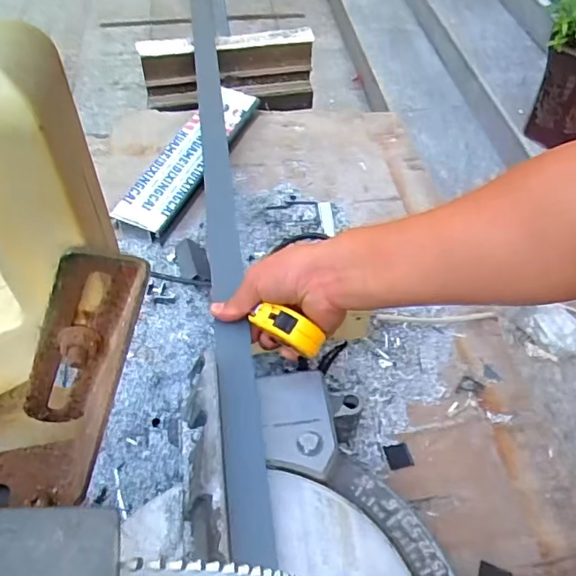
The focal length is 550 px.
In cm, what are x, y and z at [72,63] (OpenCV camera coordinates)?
(-97.1, -101.5, 247.3)

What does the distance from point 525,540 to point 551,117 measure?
4.545 ft

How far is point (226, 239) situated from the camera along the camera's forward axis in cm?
74.5

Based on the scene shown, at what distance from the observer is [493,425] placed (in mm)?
608

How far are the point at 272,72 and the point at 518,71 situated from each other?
1.272m

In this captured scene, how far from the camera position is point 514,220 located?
381 millimetres

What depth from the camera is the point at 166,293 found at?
0.706 metres

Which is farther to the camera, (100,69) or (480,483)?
(100,69)

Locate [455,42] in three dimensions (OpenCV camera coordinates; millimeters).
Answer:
(696, -1019, 2277)

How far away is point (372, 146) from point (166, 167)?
34.1cm

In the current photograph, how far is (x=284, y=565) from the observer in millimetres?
447

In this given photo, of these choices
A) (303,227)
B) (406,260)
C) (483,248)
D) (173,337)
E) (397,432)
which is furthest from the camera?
(303,227)

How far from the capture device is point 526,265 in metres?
0.388

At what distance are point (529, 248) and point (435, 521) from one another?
1.018ft

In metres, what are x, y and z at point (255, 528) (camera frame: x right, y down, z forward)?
(-0.027, 0.204, 0.464)

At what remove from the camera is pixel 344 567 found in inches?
17.62

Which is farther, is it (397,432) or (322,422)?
(397,432)

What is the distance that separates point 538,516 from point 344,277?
32.1 centimetres

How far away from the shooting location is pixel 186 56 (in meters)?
0.963

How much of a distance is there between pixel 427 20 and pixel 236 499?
2483mm

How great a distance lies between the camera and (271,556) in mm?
450

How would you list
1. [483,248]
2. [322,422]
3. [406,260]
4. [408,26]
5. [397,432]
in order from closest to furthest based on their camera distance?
[483,248], [406,260], [322,422], [397,432], [408,26]
